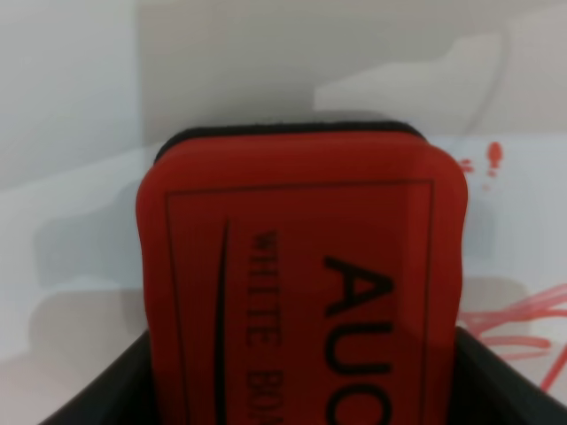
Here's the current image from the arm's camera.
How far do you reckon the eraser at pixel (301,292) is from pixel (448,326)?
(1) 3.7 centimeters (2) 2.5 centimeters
2
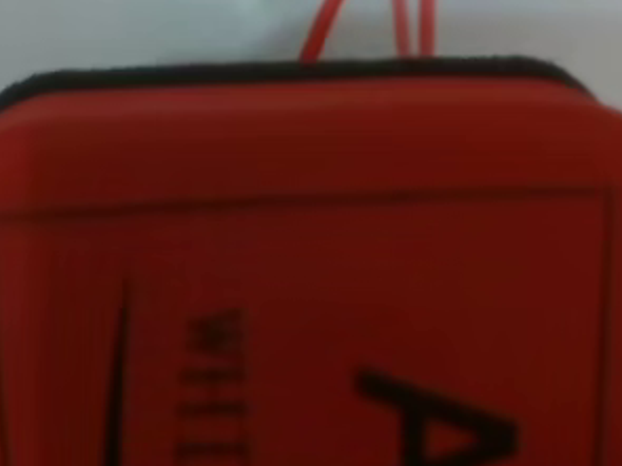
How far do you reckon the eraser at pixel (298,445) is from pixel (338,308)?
1.0 centimeters
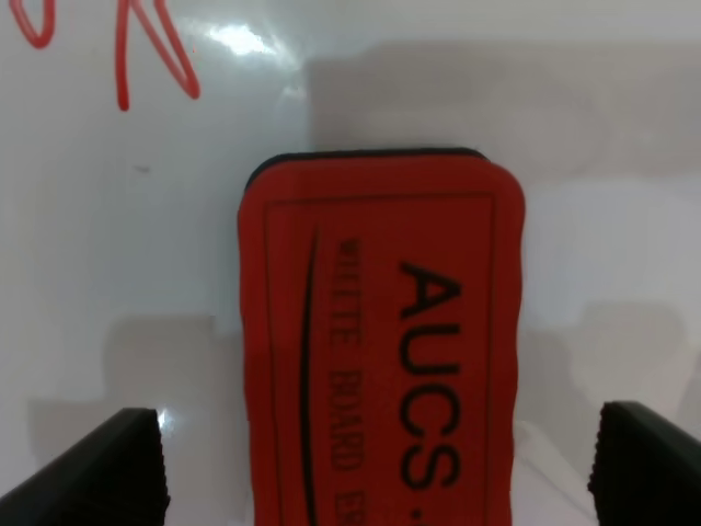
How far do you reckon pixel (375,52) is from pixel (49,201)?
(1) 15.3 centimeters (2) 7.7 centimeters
2
